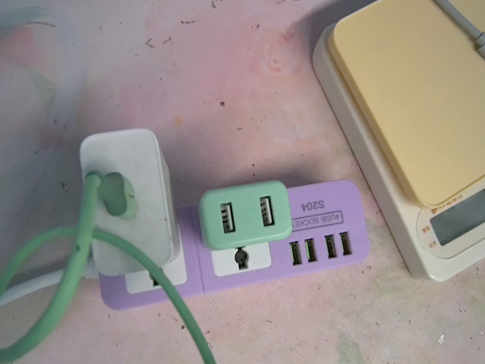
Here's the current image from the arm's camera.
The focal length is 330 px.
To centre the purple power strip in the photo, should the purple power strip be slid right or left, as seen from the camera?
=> left
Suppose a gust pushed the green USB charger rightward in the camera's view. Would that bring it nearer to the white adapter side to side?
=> no
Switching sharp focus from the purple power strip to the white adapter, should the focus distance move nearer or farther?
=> nearer
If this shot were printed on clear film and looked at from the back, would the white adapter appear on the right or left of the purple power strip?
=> right
